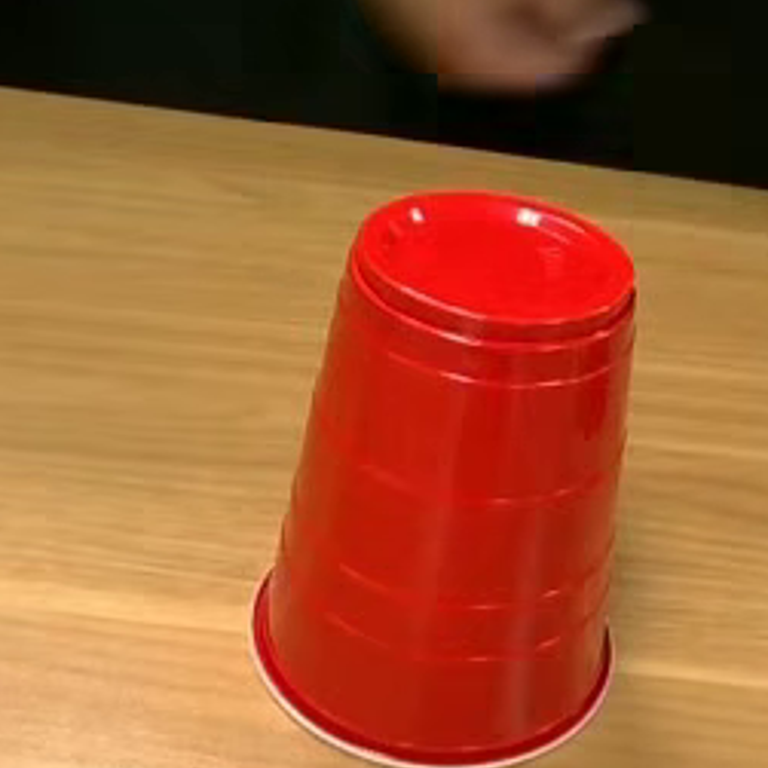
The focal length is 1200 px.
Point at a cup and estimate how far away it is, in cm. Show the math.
Position in the image: (432, 598)
Endpoints: (424, 766), (462, 195)
Span in the image = sqrt((462 - 424)^2 + (766 - 195)^2) = 572 px
True span ≈ 13.2 cm
Depth = focal length * true span / span in the image = 1200 * 13.2 / 572 = 27.7 cm
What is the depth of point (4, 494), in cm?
33.8
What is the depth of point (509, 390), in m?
0.240
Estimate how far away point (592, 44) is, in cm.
60.2
